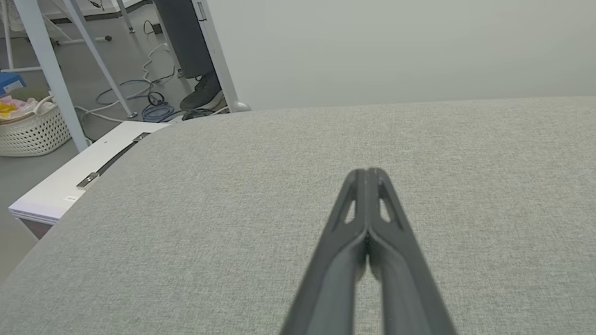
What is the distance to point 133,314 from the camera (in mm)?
273

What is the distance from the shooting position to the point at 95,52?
1.30 m

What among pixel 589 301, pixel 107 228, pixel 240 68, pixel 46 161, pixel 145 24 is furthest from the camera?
pixel 145 24

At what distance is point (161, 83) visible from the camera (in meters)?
1.68

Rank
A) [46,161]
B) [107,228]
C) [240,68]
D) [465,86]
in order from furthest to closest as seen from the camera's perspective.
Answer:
[46,161], [240,68], [465,86], [107,228]

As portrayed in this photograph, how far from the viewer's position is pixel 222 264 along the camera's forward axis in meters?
0.29

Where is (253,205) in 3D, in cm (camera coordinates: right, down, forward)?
(-4.1, 3.6, 33.1)

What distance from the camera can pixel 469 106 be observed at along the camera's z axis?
411 mm

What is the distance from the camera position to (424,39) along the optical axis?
23.66 inches

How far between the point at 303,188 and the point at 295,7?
0.43 m

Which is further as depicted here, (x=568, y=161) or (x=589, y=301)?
(x=568, y=161)

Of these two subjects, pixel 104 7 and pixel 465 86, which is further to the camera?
pixel 104 7

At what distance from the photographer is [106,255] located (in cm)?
32.9

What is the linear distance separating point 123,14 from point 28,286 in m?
2.76

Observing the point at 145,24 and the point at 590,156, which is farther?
the point at 145,24

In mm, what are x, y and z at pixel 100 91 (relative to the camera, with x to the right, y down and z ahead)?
(-933, -366, 1749)

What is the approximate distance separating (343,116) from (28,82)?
7.358ft

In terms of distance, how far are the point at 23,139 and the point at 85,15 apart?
1976mm

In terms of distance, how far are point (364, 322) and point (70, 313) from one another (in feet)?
0.75

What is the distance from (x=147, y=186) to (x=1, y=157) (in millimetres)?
1389

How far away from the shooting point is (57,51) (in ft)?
8.25

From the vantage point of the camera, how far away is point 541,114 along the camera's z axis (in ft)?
1.19

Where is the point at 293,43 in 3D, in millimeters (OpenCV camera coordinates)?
(-8, -246, 669)
